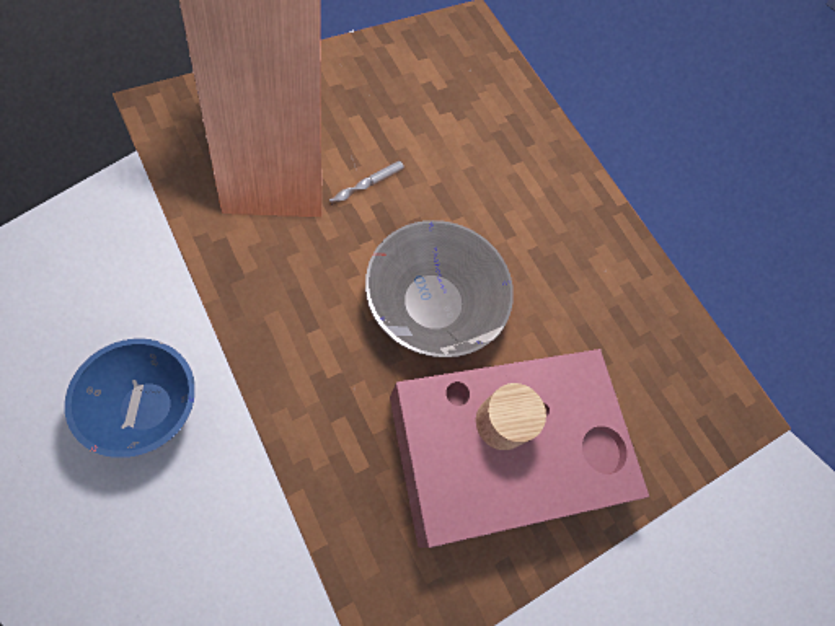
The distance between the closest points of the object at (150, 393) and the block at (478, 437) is 6.0 inches.
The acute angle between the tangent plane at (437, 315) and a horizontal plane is 0°.
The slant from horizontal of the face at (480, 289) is 45°.
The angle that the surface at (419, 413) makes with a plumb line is 90°.
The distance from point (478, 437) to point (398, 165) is 11.3 inches.
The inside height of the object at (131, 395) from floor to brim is 1.4 inches.
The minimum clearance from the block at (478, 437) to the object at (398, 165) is 7.8 inches.
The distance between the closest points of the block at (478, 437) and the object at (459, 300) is 0.6 inches.
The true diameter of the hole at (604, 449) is 1.5 inches.
